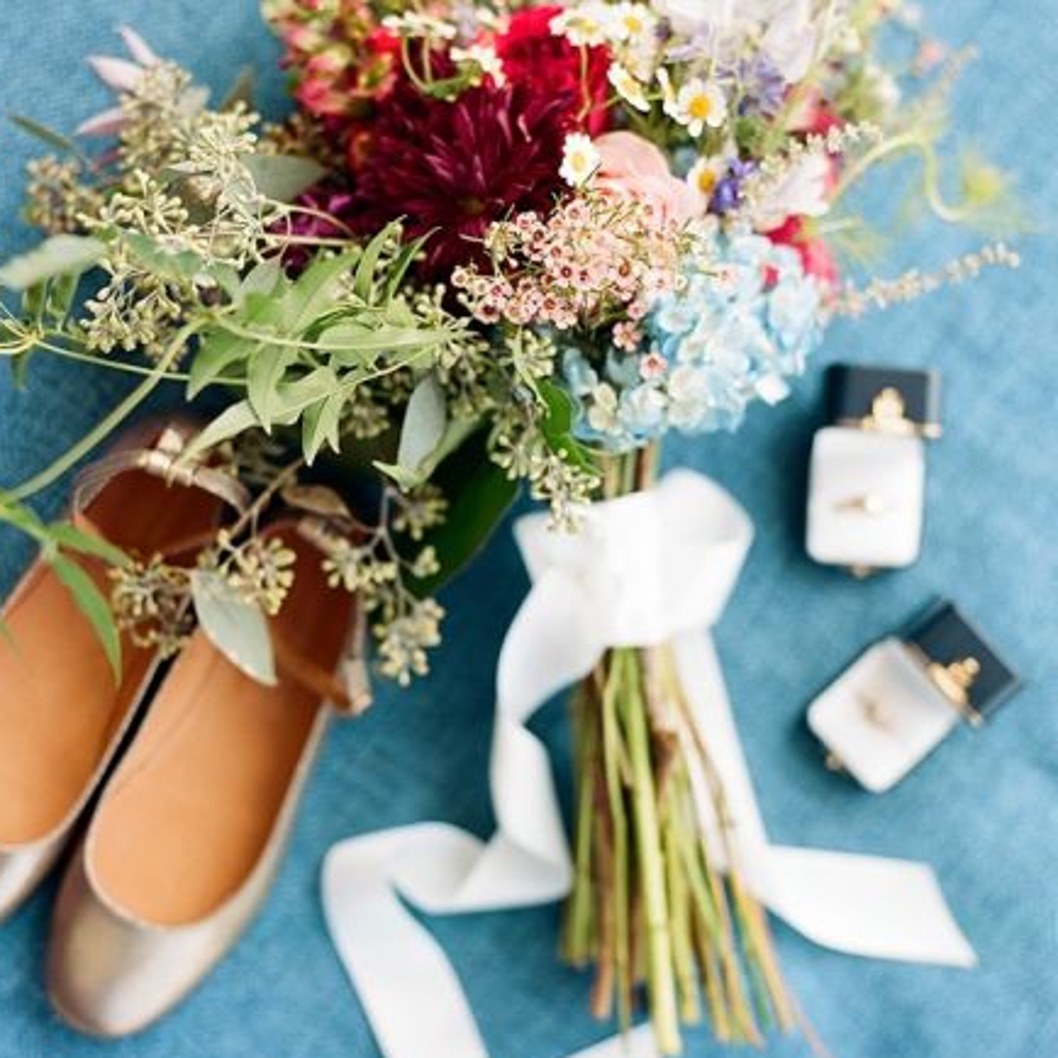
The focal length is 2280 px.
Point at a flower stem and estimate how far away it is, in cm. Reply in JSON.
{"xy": [649, 861], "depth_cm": 90.1}
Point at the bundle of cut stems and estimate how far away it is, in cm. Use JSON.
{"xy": [661, 854], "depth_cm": 91.6}
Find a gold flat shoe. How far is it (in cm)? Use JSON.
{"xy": [198, 813], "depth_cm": 92.3}
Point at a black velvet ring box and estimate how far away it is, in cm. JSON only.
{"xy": [910, 695], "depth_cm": 94.5}
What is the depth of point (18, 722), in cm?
91.8
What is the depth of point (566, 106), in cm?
75.5
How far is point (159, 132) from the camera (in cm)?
83.3
